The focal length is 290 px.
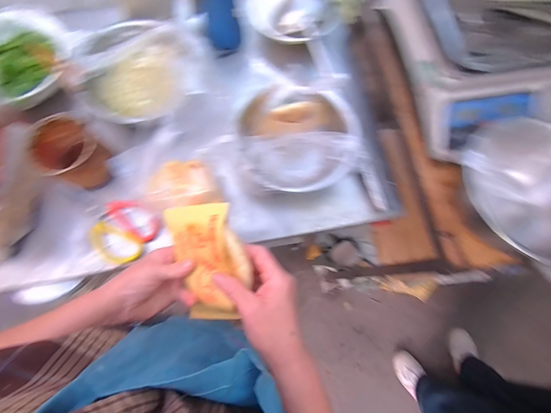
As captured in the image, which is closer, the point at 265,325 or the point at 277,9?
the point at 265,325

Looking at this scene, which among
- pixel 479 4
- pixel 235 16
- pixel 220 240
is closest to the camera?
pixel 220 240

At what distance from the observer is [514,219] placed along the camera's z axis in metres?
0.468

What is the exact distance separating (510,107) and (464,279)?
0.816m

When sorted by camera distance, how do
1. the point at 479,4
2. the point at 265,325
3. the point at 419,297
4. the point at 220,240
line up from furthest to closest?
1. the point at 419,297
2. the point at 479,4
3. the point at 220,240
4. the point at 265,325

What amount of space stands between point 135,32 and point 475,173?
628 mm

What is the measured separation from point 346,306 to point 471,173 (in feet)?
2.948

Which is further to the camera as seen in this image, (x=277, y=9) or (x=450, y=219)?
(x=277, y=9)

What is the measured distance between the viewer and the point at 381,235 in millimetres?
1024

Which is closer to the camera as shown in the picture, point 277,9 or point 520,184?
point 520,184

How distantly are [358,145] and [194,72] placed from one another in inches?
14.45

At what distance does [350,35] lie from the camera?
69.3 cm

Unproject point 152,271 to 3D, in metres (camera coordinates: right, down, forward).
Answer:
(-0.145, 0.077, 0.338)

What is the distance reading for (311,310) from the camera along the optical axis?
3.998ft

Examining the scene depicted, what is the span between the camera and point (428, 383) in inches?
41.74

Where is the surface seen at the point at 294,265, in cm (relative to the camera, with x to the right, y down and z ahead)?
(8.5, 26.1, 126.4)

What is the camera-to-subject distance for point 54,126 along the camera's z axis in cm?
47.7

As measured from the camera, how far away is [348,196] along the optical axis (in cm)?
52.8

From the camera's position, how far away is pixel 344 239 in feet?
3.554

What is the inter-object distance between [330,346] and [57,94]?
1.192 metres

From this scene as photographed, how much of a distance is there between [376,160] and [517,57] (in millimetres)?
234

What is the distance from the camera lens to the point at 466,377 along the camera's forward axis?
3.258 ft

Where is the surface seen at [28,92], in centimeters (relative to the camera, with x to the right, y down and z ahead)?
(-43.5, -20.0, 50.3)
